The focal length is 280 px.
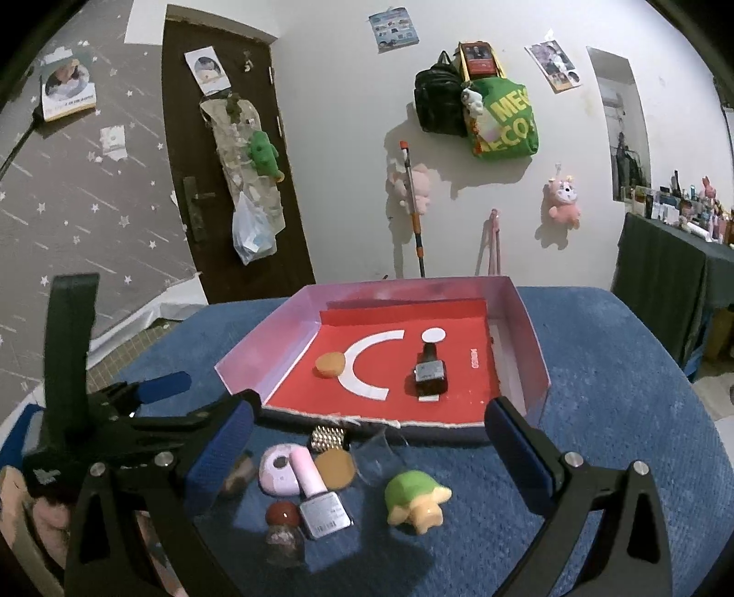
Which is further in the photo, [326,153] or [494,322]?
[326,153]

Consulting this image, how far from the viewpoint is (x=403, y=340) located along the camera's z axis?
15.10 inches

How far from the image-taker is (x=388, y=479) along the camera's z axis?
0.667 ft

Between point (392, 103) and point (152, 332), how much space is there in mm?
1407

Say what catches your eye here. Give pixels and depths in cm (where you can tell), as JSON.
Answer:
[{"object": "black backpack", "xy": [435, 98], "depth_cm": 87.5}, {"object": "worktop", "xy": [597, 366], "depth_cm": 24.8}, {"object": "dark-draped side table", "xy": [659, 285]}, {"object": "white wall", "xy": [348, 137], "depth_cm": 124.2}, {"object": "dark brown door", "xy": [219, 183], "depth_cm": 96.2}, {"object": "green bag", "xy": [503, 121], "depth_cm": 85.5}]

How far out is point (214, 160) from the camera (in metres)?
0.906

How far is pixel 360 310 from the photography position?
1.406 feet

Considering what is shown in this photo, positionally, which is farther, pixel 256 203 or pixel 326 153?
pixel 326 153

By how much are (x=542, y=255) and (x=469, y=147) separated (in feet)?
2.151

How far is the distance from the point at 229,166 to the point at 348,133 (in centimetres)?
63.7

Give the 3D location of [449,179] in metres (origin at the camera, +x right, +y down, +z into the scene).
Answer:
(0.397, -0.678, 1.209)

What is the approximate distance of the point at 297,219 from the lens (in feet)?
4.987

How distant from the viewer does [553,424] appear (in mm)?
206

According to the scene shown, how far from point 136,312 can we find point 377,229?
3.966 feet

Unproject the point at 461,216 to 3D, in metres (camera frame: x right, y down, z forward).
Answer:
(0.467, -0.508, 1.285)

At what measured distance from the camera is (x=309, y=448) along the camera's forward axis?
244mm

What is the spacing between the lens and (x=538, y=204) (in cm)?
111.2

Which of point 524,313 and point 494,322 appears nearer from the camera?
point 524,313
